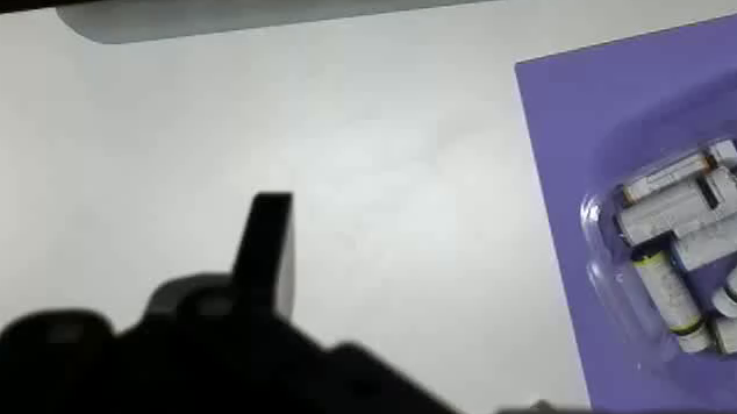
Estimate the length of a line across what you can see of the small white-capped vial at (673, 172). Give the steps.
Actual size ≈ 7.6 cm
Edges: (622, 191), (736, 150)
Size in pixels = sqrt((736 - 622)^2 + (191 - 150)^2) = 121 px
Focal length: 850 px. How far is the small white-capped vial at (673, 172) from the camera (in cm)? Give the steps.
Depth = focal length * actual size / size in pixels = 850 * 7.6 / 121 = 53.4 cm
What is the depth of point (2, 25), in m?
0.695
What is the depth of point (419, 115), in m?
0.626
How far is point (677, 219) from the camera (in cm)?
55.2
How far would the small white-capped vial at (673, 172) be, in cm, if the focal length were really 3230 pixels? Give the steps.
Depth = focal length * actual size / size in pixels = 3230 * 7.6 / 121 = 202.9 cm
